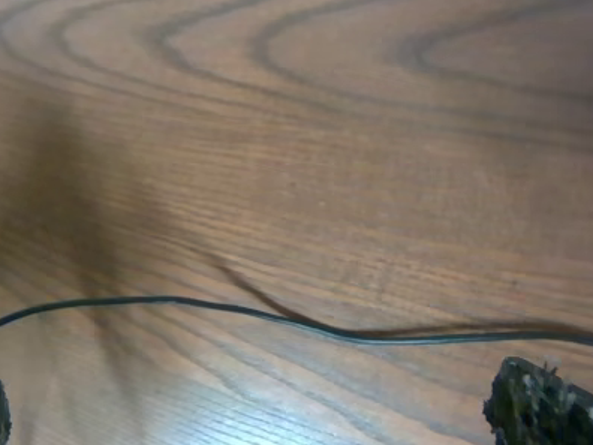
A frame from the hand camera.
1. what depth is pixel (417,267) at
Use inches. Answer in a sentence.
The distance from the camera to pixel (417,267) is 12.1 in.
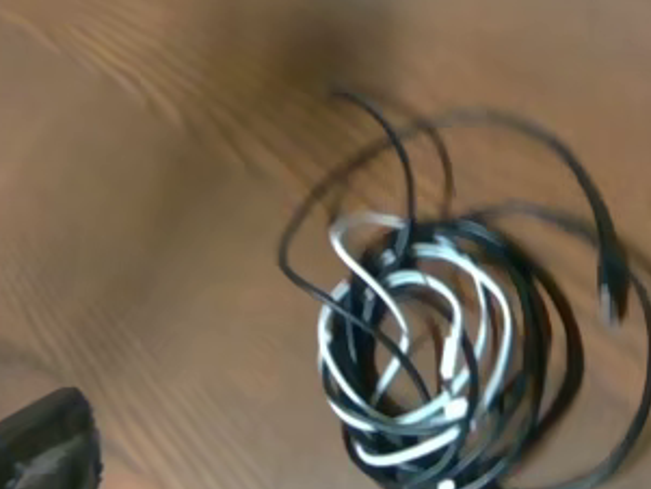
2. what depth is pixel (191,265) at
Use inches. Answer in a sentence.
The distance from the camera to pixel (191,265) is 19.0 in.
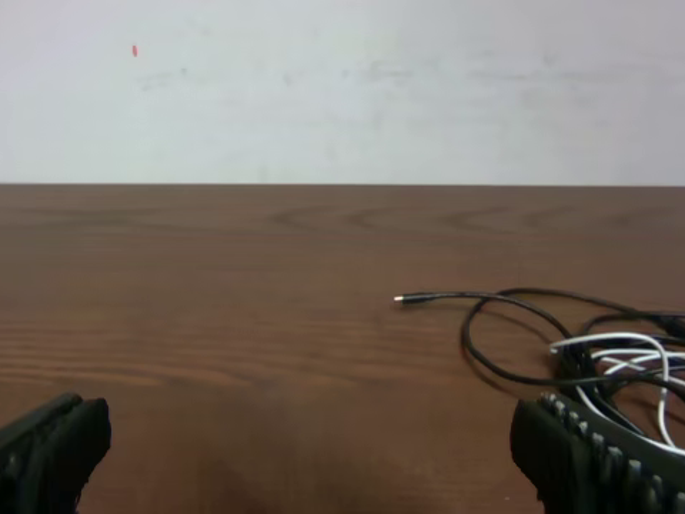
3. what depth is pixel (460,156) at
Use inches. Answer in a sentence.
The distance from the camera to pixel (460,156) is 23.9 in.
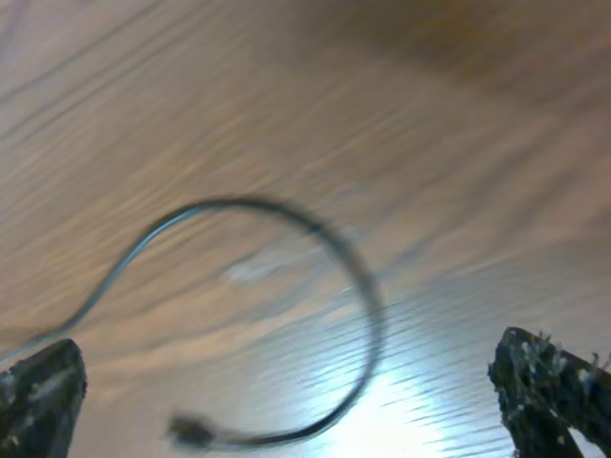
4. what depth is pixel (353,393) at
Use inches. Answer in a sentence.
The distance from the camera to pixel (353,393) is 9.3 in.
